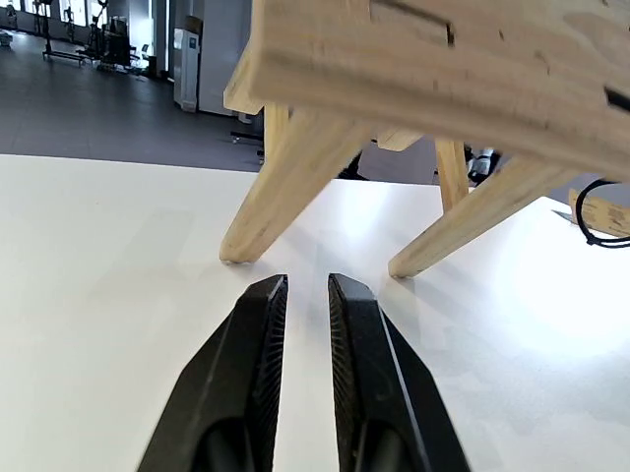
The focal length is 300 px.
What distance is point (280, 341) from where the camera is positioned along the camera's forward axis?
79 mm

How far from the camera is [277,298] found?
82 mm

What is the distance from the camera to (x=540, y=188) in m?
0.21

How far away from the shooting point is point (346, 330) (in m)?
0.07
